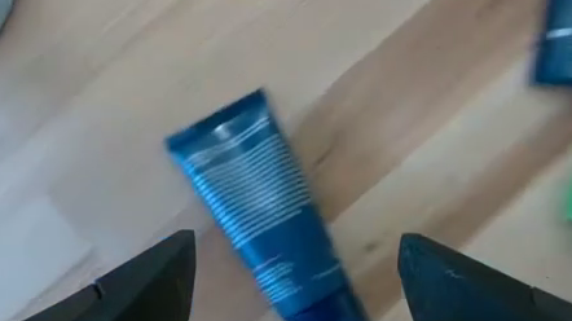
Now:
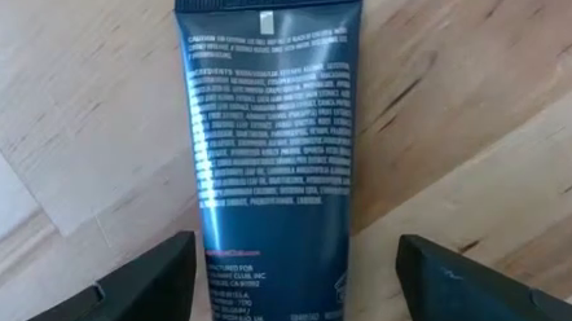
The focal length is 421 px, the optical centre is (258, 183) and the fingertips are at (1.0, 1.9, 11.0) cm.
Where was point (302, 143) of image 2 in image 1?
[272, 187]
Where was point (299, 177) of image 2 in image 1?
[281, 205]
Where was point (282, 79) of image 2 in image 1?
[245, 159]
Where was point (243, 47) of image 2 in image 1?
[215, 151]
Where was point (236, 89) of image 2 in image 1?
[223, 176]
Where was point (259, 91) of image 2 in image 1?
[236, 171]
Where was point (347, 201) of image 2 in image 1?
[316, 207]
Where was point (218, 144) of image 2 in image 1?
[230, 209]
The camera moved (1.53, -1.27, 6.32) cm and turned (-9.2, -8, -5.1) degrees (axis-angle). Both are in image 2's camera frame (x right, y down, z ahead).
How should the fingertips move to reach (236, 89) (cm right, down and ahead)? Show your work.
Same point in image 1: (223, 176)
Lens distortion: small
Corrected for the turn = (223, 176) rotated by (9.2, 8, 5.1) degrees = (286, 107)
Shift in x = 286 - 236 = 50 px
Pixels from centre = 286 - 258 = 28 px
Depth = (focal length * move right - pixels from centre * move ahead) / shift = (421 * 1.53 - 28 * 6.32) / 50 = (644.13 - 176.96) / 50 = 467.17 / 50 = 9.3 cm
Right of the camera = (x - centre x) * depth / focal length = (236 - 258) * 9.3 / 421 = -0.5 cm
Down from the camera = (y - centre y) * depth / focal length = (89 - 183) * 9.3 / 421 = -2.1 cm
Offset = (right, down, depth) - fingertips = (-0.5, -2.1, 9.3) - (1.0, 1.9, 11.0) = (-1.5, -4.0, -1.7) cm
Between the fingers? no
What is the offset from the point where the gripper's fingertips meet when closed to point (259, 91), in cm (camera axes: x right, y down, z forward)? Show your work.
Same point in image 1: (236, 171)
Lens distortion: small
Corrected for the turn = (236, 171) rotated by (9.2, 8, 5.1) degrees = (299, 103)
Shift in x = 299 - 259 = 40 px
Pixels from centre = 299 - 258 = 41 px
Depth = (focal length * move right - pixels from centre * move ahead) / shift = (421 * 1.53 - 41 * 6.32) / 40 = (644.13 - 259.12) / 40 = 385.01 / 40 = 9.6 cm
Right of the camera = (x - centre x) * depth / focal length = (259 - 258) * 9.6 / 421 = 0.0 cm
Down from the camera = (y - centre y) * depth / focal length = (91 - 183) * 9.6 / 421 = -2.1 cm
Offset = (right, down, depth) - fingertips = (0.0, -2.1, 9.6) - (1.0, 1.9, 11.0) = (-1.0, -4.0, -1.4) cm
Between the fingers? no
